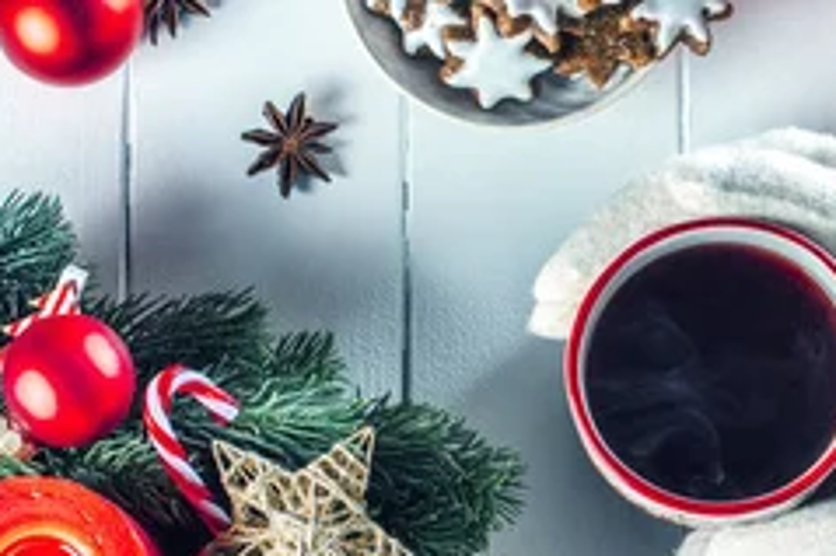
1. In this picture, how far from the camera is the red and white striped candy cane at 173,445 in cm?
79.3 cm.
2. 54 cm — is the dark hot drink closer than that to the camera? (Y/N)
N.
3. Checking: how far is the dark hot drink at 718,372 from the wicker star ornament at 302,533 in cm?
12.7 cm.
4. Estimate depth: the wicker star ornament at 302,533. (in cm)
79.4 cm.
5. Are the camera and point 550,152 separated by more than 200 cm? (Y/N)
N.
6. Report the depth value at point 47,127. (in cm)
90.6 cm.
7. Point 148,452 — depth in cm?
80.8 cm.
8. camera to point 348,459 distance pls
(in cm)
80.0 cm.
